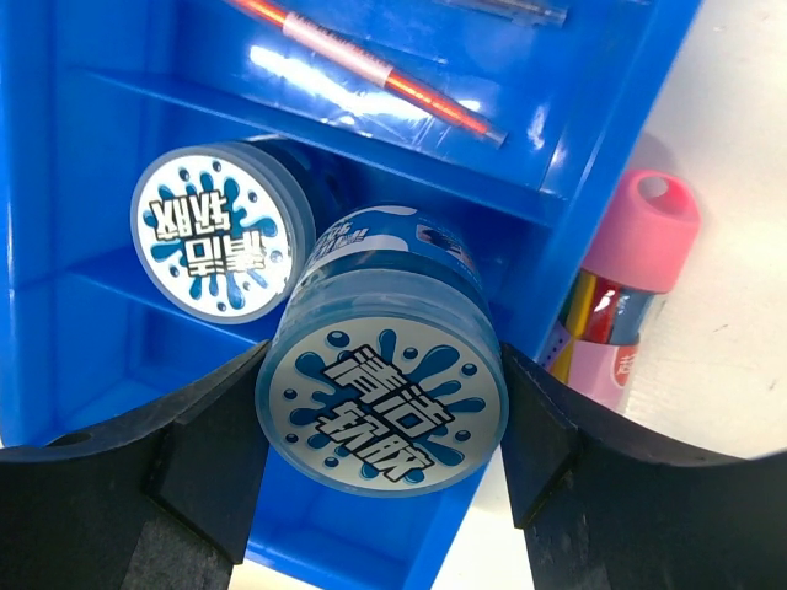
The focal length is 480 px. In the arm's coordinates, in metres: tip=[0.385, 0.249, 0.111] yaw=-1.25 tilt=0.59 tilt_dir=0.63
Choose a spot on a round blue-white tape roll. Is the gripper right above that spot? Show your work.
Round blue-white tape roll: pixel (384, 407)
Where the gripper would land: (385, 353)
Gap right in the picture ≈ 0.008 m
Gap up in the picture ≈ 0.003 m
Picture right, in the arm's axes = (cos(yaw), sin(yaw)) = (cos(-1.25), sin(-1.25)) = (0.315, -0.949)
Picture up, in the arm's axes = (-sin(yaw), cos(yaw)) = (0.949, 0.315)
Move = gap right × picture right + gap up × picture up = 0.008 × (0.315, -0.949) + 0.003 × (0.949, 0.315) = (0.005, -0.007) m
New position = tip + move = (0.385, 0.249) + (0.005, -0.007) = (0.390, 0.242) m
Length of the move = √(0.005² + (-0.007)²) = 0.009 m
Lined up (within 0.02 m)? 0.009 < 0.02, so yes
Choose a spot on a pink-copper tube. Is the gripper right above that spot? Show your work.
Pink-copper tube: pixel (627, 296)
Where the gripper would land: (385, 353)
Gap right in the picture ≈ 0.082 m
Gap up in the picture ≈ 0.005 m
Picture right, in the arm's axes = (cos(yaw), sin(yaw)) = (cos(-1.25), sin(-1.25)) = (0.315, -0.949)
Picture up, in the arm's axes = (-sin(yaw), cos(yaw)) = (0.949, 0.315)
Move = gap right × picture right + gap up × picture up = 0.082 × (0.315, -0.949) + 0.005 × (0.949, 0.315) = (0.031, -0.076) m
New position = tip + move = (0.385, 0.249) + (0.031, -0.076) = (0.416, 0.173) m
Length of the move = √(0.031² + (-0.076)²) = 0.082 m
Lined up (within 0.02 m)? 0.082 ≥ 0.02, so no
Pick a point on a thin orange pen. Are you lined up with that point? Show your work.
Thin orange pen: pixel (370, 68)
Where the gripper would land: (385, 353)
Gap right in the picture ≈ -0.025 m
Gap up in the picture ≈ 0.090 m
Picture right, in the arm's axes = (cos(yaw), sin(yaw)) = (cos(-1.25), sin(-1.25)) = (0.315, -0.949)
Picture up, in the arm's axes = (-sin(yaw), cos(yaw)) = (0.949, 0.315)
Move = gap right × picture right + gap up × picture up = -0.025 × (0.315, -0.949) + 0.090 × (0.949, 0.315) = (0.078, 0.052) m
New position = tip + move = (0.385, 0.249) + (0.078, 0.052) = (0.463, 0.301) m
Length of the move = √(0.078² + 0.052²) = 0.094 m
Lined up (within 0.02 m)? 0.094 ≥ 0.02, so no
